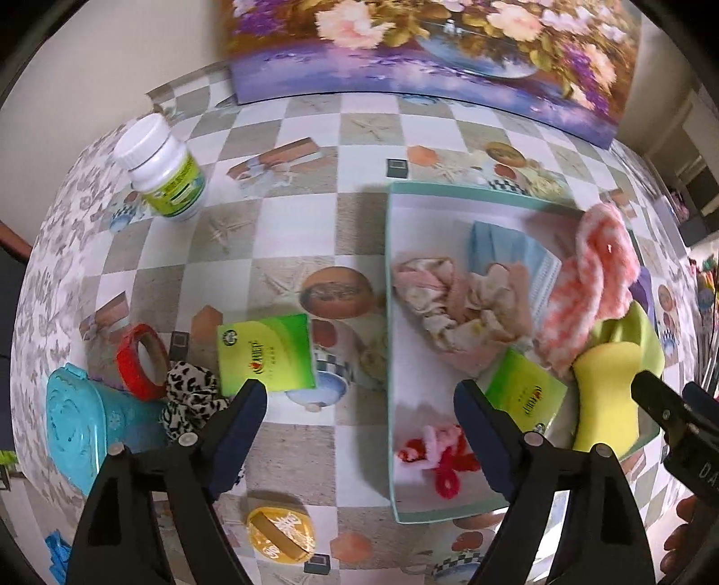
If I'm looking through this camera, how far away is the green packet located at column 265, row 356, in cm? Roughly 16.1 centimeters from the viewpoint.
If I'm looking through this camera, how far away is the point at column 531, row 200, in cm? Roughly 19.0 centimeters from the viewpoint.
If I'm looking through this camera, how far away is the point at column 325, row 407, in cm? Roughly 17.7 centimeters from the viewpoint.
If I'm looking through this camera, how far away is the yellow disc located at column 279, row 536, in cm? Roughly 13.4 centimeters from the viewpoint.
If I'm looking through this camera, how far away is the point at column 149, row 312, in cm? Roughly 19.5 centimeters from the viewpoint.
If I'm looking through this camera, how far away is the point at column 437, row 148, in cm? Roughly 23.9 centimeters from the viewpoint.
